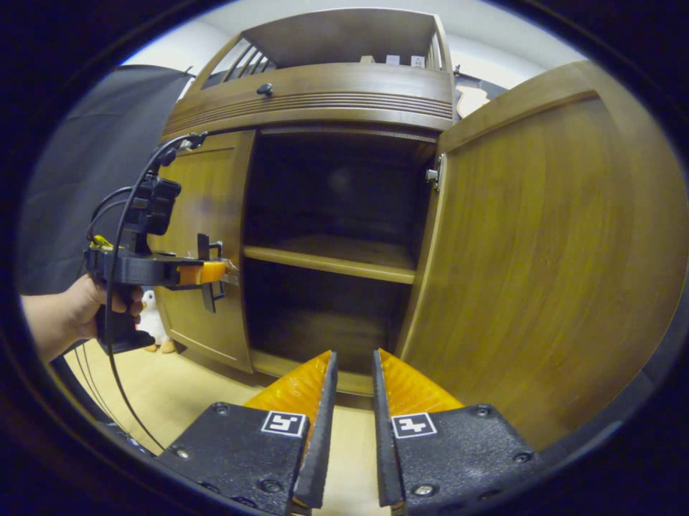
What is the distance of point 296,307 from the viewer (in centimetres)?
79.1

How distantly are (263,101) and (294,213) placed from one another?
424 mm

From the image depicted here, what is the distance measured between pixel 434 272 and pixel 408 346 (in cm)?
15.6

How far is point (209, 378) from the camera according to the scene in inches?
18.25

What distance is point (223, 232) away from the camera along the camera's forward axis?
0.345 metres

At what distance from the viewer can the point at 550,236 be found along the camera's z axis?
0.273 feet

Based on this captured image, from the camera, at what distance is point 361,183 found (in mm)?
639

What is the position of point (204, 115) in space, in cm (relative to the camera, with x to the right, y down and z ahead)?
(-28.9, -33.0, 31.5)

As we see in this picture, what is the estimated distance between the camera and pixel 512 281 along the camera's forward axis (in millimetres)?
116

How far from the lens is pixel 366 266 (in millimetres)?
357

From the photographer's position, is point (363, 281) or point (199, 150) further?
point (363, 281)

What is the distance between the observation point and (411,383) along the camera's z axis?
0.096 meters

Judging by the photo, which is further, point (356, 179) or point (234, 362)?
point (356, 179)

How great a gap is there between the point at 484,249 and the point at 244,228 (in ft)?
1.109

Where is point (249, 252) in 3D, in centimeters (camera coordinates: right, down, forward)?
(-16.4, -1.1, 37.5)

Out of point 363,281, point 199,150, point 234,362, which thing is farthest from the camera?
point 363,281

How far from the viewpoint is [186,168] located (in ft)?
1.070

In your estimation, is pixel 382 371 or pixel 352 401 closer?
pixel 382 371

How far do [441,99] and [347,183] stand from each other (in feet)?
1.389

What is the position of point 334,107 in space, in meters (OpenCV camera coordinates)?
(-0.018, -0.255, 0.275)

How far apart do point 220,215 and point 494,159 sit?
1.242 feet

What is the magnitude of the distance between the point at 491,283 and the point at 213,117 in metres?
0.520

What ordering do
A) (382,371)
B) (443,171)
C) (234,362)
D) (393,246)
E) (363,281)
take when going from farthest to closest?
1. (363,281)
2. (393,246)
3. (234,362)
4. (443,171)
5. (382,371)
